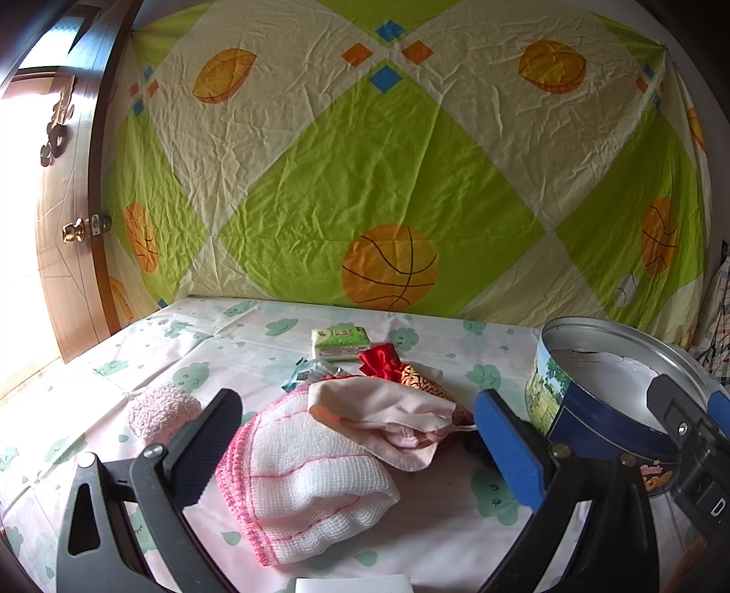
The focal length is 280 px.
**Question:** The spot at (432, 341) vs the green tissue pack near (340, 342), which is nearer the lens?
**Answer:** the green tissue pack near (340, 342)

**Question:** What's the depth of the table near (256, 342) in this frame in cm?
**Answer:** 37.4 cm

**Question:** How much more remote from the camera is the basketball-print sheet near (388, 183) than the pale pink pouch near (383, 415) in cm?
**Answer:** 18.0 cm

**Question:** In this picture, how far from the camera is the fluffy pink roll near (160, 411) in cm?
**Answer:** 18.2 cm

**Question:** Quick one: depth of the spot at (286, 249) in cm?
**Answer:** 43.8 cm

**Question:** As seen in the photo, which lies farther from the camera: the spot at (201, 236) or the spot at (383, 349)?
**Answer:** the spot at (201, 236)

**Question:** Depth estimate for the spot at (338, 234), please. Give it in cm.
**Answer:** 40.9 cm

